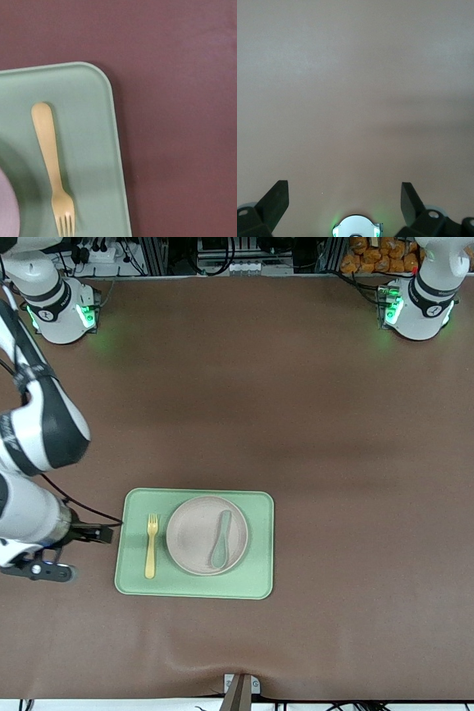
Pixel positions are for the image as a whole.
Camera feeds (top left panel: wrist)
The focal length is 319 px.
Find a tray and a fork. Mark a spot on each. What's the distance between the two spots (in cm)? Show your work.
Tray: at (97, 142), depth ≈ 36.2 cm
Fork: at (53, 166), depth ≈ 36.4 cm
Difference across the image ≈ 5.7 cm
Depth difference = 36.4 - 36.2 = 0.2 cm
Straight-line distance = √(difference across the image² + depth difference²) = √(5.7² + 0.2²) = 5.7 cm
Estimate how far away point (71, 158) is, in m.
0.37
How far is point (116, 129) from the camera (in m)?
0.35
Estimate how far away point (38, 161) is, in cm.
36.6
